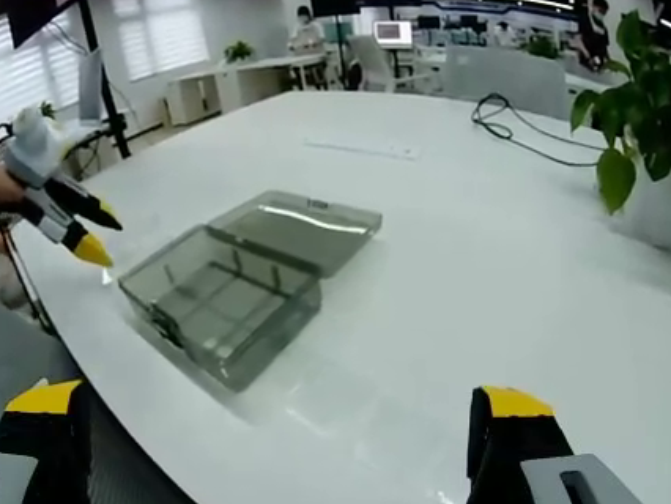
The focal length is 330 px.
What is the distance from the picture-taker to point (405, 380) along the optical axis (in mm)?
231

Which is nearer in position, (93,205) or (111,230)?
(93,205)

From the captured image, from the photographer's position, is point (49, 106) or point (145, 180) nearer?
point (145, 180)

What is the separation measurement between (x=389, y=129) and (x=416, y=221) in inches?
15.77

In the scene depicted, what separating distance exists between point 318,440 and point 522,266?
0.267 m

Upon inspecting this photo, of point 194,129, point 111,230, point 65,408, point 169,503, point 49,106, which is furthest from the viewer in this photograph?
point 49,106

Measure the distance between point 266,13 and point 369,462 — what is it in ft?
22.536

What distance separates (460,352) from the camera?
24.7cm

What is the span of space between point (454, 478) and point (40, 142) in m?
0.452

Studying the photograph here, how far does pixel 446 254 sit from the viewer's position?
34.8cm

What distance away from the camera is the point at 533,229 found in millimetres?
374

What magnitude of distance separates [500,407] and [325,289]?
23.7 centimetres

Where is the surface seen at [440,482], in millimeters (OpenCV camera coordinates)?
(72, 142, 165)

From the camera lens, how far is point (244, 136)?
78.0 cm

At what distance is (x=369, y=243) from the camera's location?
14.74 inches

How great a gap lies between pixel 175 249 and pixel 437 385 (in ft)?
0.904

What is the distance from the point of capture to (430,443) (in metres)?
0.189

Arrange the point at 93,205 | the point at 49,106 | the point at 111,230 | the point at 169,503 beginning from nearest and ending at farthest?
the point at 169,503 → the point at 93,205 → the point at 111,230 → the point at 49,106

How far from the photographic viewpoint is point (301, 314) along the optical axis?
263 mm

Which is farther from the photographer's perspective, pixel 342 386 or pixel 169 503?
pixel 342 386

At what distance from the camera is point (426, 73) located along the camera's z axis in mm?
2281

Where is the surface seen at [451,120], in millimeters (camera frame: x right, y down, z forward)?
(309, -331, 778)

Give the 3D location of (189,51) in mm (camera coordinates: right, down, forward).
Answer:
(-2191, -3215, 4219)
